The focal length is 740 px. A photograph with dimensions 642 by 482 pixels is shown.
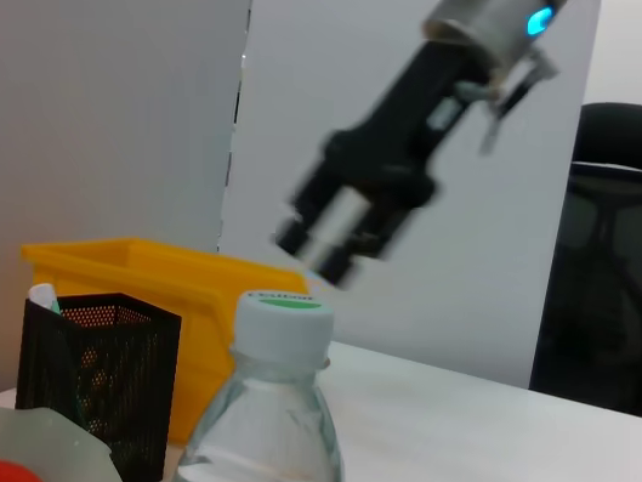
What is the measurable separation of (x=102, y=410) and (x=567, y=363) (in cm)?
190.9

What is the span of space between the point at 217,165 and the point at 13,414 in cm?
51.4

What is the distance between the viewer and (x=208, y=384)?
522mm

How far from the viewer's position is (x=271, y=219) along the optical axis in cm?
91.4

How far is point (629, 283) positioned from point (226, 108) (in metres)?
1.590

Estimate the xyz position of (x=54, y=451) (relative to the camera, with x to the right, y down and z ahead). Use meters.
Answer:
(-0.142, 0.112, 0.392)

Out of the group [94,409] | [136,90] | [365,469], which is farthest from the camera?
[136,90]

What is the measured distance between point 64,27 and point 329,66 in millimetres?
346

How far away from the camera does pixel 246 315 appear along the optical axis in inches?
9.05

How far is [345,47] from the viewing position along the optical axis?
875 millimetres

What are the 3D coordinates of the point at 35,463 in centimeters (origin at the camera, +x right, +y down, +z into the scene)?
(-15.3, 11.9, 39.3)

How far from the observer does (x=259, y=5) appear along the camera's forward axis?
2.927 ft

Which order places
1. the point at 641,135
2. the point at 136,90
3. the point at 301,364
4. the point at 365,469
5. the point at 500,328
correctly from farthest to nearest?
the point at 641,135
the point at 500,328
the point at 136,90
the point at 365,469
the point at 301,364

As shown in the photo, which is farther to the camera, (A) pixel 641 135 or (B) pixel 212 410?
(A) pixel 641 135

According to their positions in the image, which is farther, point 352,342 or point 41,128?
point 352,342

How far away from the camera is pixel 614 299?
2.122m

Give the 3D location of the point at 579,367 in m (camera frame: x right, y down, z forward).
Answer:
(0.721, 0.353, 2.123)

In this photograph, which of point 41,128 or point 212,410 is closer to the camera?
point 212,410

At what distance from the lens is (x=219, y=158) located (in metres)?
0.893

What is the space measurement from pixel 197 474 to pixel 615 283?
6.850 ft

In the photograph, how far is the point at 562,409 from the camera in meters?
0.760

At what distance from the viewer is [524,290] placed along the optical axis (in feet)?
2.807

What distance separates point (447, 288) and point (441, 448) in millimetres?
293
